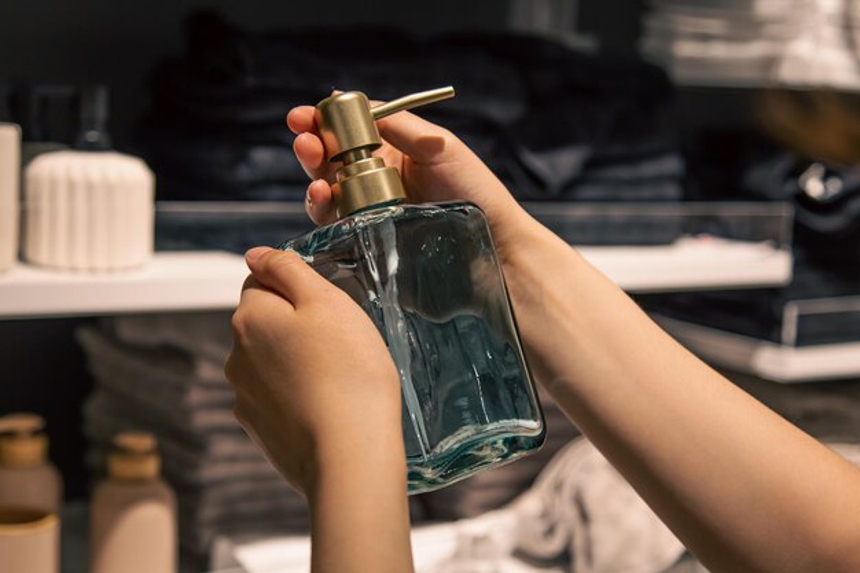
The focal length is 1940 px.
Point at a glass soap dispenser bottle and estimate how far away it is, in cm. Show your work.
Pixel: (426, 302)
Edges: (338, 94), (495, 465)
Size in pixels = sqrt((495 - 338)^2 + (465 - 94)^2) = 403 px
Real size ≈ 17.5 cm
Depth = focal length * real size / size in pixels = 1940 * 17.5 / 403 = 84.2 cm
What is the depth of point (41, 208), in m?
1.040
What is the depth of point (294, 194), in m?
1.127
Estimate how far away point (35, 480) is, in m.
1.082
